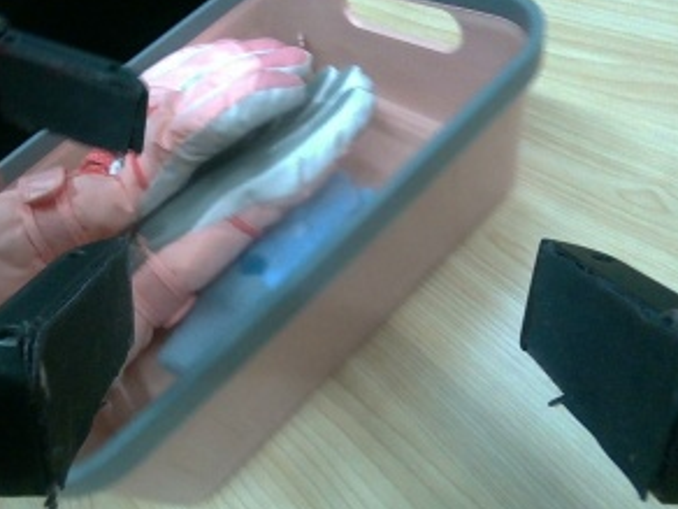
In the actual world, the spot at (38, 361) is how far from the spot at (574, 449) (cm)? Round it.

about 20 cm

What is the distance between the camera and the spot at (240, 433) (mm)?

about 209 mm

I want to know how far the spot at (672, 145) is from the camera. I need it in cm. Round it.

about 26 cm

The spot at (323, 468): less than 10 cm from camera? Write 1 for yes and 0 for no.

0

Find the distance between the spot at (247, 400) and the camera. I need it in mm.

about 198 mm

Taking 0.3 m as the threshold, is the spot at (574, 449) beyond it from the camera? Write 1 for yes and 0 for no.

0

